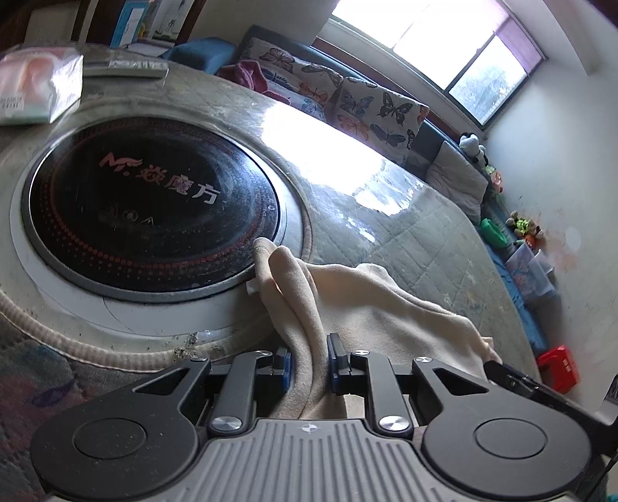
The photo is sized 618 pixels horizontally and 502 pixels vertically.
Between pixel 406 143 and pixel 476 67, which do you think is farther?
pixel 476 67

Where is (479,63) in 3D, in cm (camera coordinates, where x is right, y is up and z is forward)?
(171.1, 210.7, 191.0)

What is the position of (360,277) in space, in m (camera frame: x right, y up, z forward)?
(0.033, -0.004, 0.185)

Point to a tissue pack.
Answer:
(37,87)

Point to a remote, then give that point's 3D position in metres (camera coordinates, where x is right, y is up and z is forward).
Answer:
[124, 68], at (-0.265, 0.290, 0.261)

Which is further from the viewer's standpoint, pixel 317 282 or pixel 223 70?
pixel 223 70

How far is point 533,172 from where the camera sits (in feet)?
6.084

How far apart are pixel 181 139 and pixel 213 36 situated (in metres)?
1.783

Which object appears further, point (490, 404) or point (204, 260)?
point (204, 260)

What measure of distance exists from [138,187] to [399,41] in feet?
9.247

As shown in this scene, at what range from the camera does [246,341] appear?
0.163 m

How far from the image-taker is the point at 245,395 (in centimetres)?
7.6

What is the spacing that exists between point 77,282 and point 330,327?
0.505ft

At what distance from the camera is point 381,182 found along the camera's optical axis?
1.444 feet

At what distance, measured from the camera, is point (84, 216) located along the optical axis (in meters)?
0.147

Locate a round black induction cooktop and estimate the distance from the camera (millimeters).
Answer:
(155,205), 188 millimeters

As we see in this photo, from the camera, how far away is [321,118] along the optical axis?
4.765 feet

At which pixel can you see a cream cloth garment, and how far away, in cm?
(363, 301), 18.7 cm

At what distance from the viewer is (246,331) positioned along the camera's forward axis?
0.167 meters

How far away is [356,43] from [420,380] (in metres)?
2.647

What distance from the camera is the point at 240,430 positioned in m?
0.061
